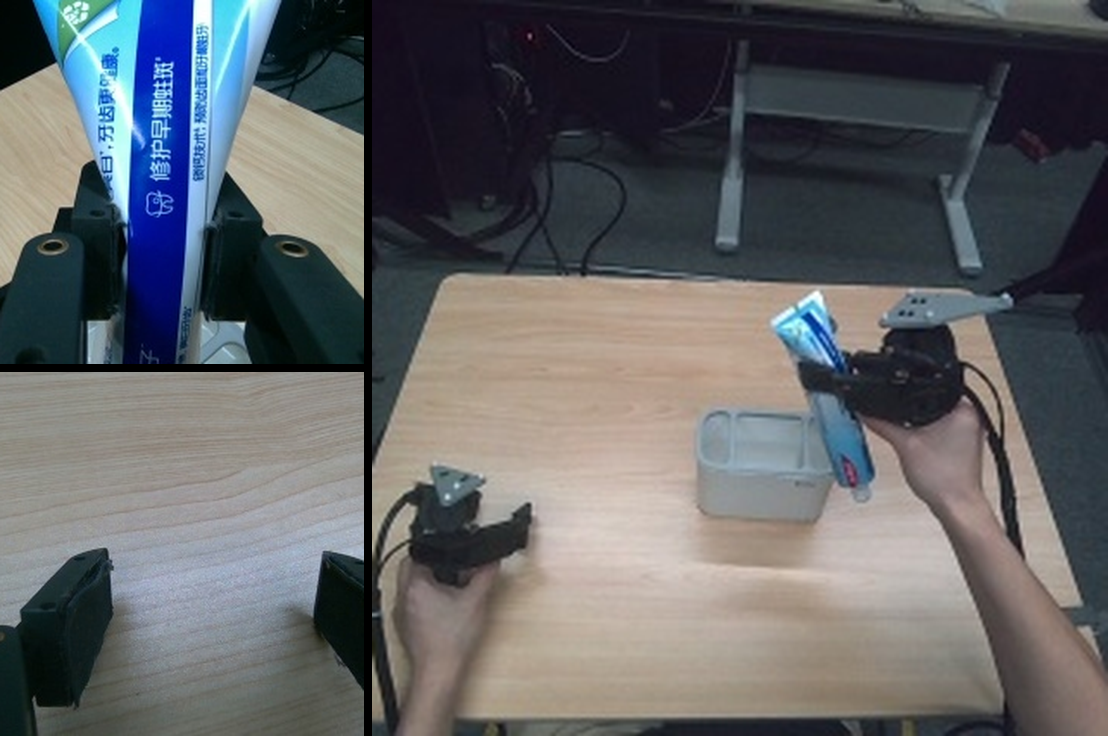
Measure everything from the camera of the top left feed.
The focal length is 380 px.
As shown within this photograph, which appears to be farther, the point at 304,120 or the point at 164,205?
the point at 304,120

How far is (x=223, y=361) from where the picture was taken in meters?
0.20

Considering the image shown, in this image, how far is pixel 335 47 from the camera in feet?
5.90

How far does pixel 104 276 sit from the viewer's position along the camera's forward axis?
0.261ft

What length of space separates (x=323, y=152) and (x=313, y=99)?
1.20m

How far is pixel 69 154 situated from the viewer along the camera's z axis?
1.470ft

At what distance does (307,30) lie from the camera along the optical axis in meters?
1.65

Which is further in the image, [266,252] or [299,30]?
[299,30]

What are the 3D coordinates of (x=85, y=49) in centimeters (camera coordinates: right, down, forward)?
(-2.2, -3.0, 8.2)

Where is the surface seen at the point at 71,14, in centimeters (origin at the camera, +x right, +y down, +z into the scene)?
(-2.5, -3.9, 8.2)

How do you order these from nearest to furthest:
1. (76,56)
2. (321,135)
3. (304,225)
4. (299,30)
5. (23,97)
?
(76,56) < (304,225) < (321,135) < (23,97) < (299,30)

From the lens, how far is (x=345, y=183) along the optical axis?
1.376ft

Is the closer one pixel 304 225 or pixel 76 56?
pixel 76 56

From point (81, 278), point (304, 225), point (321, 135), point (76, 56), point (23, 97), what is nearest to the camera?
point (81, 278)

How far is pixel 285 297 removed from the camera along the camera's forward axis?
66 mm

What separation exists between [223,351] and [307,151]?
30.7cm

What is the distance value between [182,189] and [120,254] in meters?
0.02

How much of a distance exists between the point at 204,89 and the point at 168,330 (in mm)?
55

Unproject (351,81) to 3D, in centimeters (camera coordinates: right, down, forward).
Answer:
(66.8, -40.4, 162.8)

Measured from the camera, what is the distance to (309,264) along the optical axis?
0.244ft

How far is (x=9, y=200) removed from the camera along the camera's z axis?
0.40 metres

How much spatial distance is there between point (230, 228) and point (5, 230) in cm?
35.3

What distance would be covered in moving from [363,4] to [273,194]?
169.3cm
